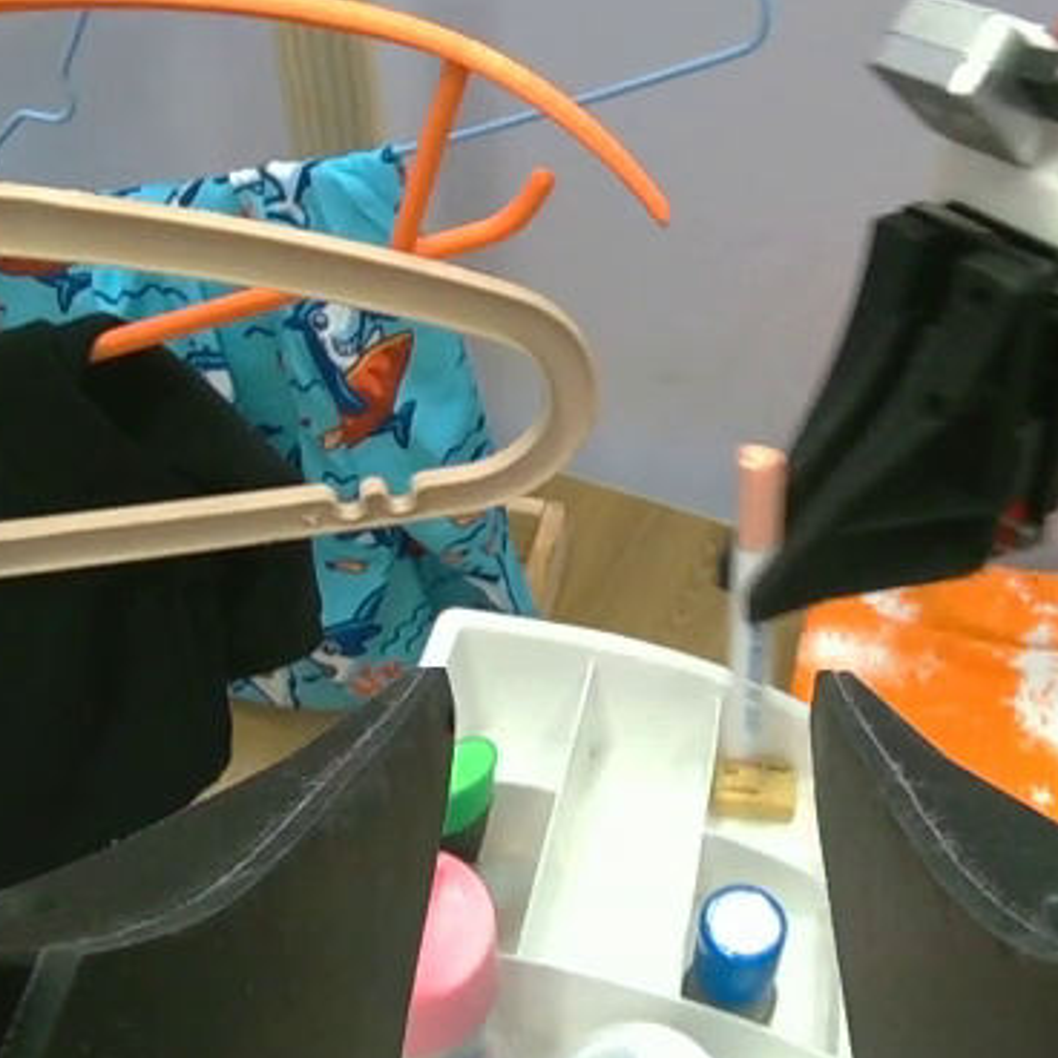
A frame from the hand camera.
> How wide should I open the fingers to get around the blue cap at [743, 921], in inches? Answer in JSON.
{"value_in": 1}
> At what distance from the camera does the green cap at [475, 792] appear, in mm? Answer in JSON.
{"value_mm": 340}
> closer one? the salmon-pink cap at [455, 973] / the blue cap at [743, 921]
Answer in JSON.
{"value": "salmon-pink cap"}
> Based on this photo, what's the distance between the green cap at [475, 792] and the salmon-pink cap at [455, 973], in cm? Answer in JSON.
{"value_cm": 8}
